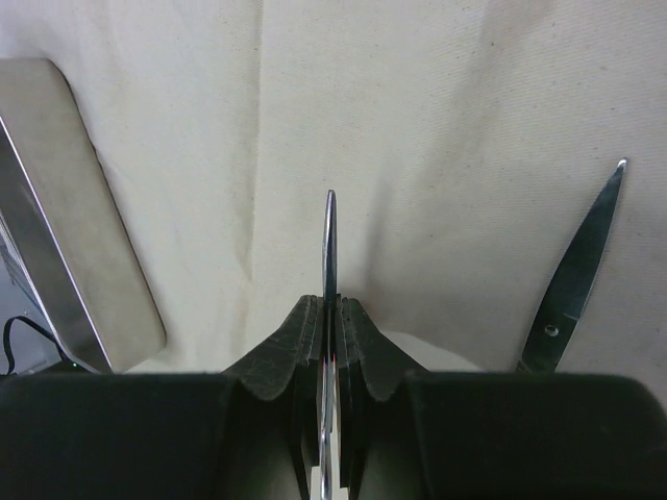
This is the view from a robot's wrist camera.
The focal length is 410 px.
Checking the surface at <220, 289> against the slim metal instrument at <329, 224>, the farther from the camera turns out to be the surface at <220, 289>.
The surface at <47, 35> has a depth from the camera of 0.254 m.
The distance between the lens and the surface at <521, 401> is 0.031 m.
